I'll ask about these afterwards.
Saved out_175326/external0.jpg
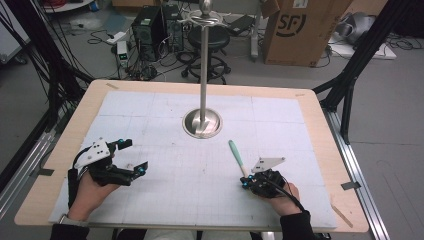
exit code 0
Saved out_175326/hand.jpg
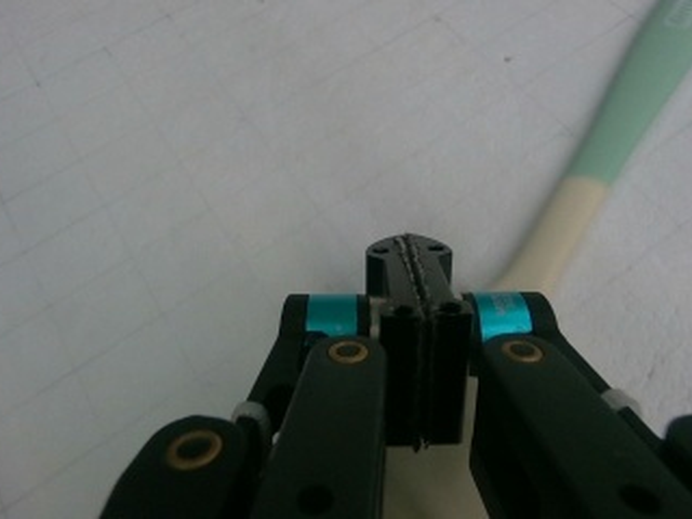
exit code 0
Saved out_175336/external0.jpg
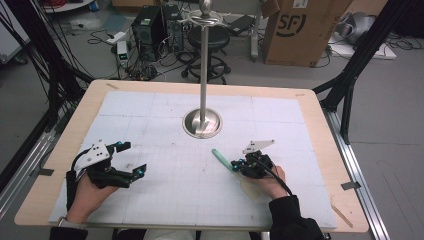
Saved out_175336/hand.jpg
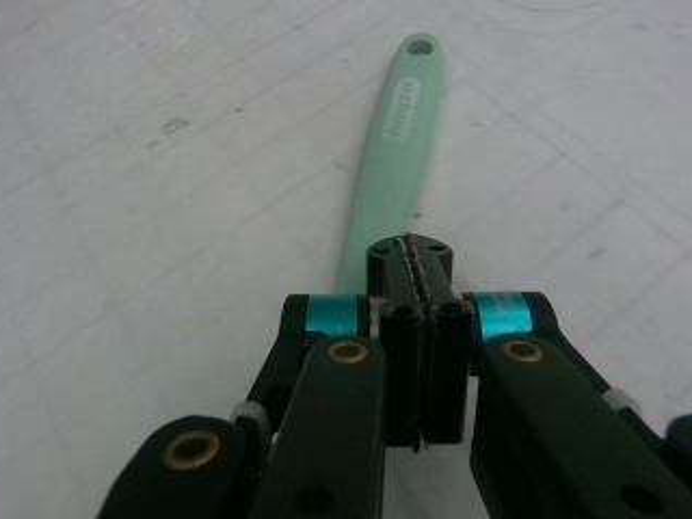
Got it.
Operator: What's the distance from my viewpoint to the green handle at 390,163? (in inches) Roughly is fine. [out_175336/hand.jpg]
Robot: 5
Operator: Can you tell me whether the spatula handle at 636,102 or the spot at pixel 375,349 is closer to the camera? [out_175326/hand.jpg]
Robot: spot at pixel 375,349
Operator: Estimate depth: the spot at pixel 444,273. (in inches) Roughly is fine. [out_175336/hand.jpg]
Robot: 3
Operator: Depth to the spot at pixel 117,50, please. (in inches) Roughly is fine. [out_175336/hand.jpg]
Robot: 7
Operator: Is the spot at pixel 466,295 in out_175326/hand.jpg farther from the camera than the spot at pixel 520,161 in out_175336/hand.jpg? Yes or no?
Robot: No.
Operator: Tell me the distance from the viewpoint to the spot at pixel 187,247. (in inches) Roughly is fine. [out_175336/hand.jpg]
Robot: 5
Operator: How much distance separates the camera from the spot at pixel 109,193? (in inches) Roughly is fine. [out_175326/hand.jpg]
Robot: 5
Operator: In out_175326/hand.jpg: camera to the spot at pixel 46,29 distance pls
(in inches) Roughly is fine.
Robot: 6
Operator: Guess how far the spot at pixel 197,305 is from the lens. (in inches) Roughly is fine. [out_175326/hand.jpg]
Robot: 5
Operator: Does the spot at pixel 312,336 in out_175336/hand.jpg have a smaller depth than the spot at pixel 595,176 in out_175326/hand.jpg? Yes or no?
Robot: Yes.
